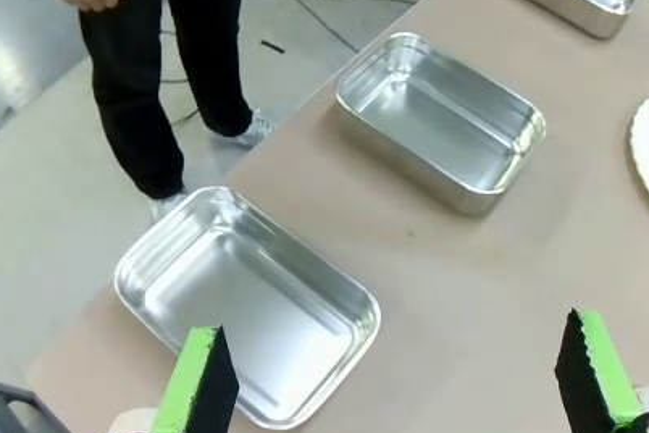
**What's the end-to-end length of the container at (451, 130)?
A: 2.2 centimetres
B: 9.3 centimetres
C: 4.5 centimetres
D: 19.1 centimetres**
D

